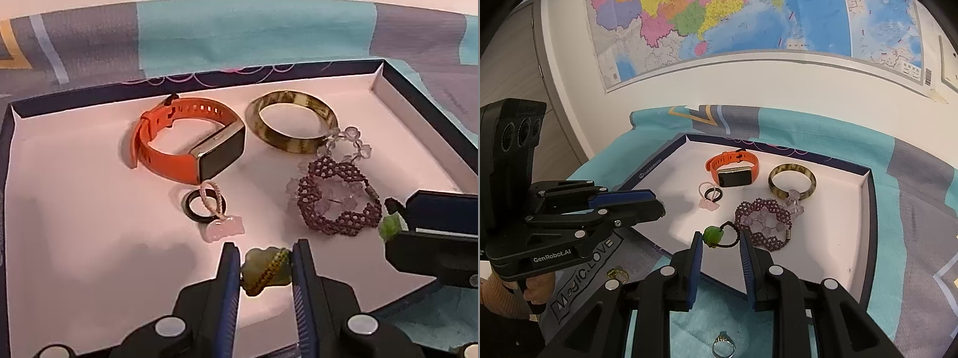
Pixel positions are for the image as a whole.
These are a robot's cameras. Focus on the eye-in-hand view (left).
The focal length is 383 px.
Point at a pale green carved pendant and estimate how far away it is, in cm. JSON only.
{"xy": [265, 269], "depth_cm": 12.1}
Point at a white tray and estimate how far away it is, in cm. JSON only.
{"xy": [61, 252], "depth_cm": 17.1}
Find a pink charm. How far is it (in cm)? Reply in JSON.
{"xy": [211, 212], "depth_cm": 20.4}
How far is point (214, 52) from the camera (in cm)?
34.3
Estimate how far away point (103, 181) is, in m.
0.209
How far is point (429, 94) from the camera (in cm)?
34.4
